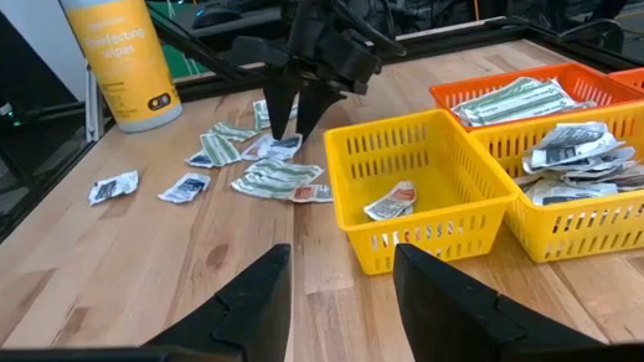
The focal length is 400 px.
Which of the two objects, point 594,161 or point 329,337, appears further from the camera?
point 594,161

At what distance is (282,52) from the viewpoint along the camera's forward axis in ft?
1.34

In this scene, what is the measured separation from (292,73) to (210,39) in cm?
65.9

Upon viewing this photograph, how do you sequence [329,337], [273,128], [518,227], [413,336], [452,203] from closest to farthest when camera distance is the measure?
[413,336], [329,337], [518,227], [452,203], [273,128]

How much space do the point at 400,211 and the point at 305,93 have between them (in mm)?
213

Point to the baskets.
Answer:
[501,153]

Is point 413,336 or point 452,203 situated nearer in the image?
point 413,336

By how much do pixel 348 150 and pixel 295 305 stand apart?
0.16 meters

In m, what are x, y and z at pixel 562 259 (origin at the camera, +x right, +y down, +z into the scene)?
(0.162, 0.053, 0.276)

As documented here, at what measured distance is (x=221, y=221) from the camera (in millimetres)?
382

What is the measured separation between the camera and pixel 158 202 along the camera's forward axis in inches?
16.99

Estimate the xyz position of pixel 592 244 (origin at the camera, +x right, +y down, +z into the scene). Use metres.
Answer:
(0.174, 0.041, 0.264)

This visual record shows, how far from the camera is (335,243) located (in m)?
0.33

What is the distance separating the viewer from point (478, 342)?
0.211 feet

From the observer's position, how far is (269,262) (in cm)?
9.2

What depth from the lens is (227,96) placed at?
2.314 feet

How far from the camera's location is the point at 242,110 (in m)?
0.62

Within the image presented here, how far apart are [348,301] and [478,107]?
0.746ft
